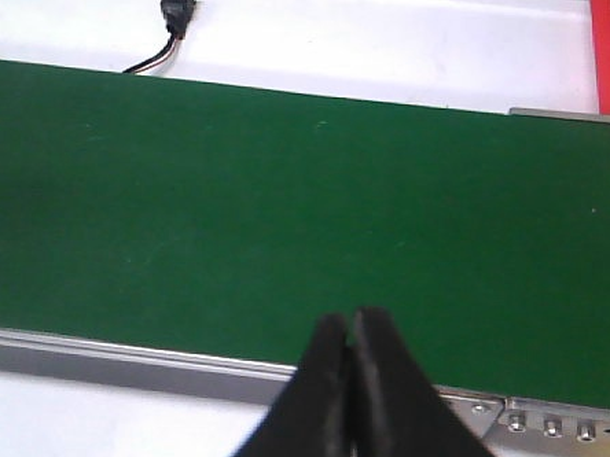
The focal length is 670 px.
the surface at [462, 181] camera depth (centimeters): 33
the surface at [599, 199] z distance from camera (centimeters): 32
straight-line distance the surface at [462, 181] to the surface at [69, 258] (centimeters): 19
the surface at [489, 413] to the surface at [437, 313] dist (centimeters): 5
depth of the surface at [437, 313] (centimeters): 30
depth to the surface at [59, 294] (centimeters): 31
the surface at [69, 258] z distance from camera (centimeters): 32
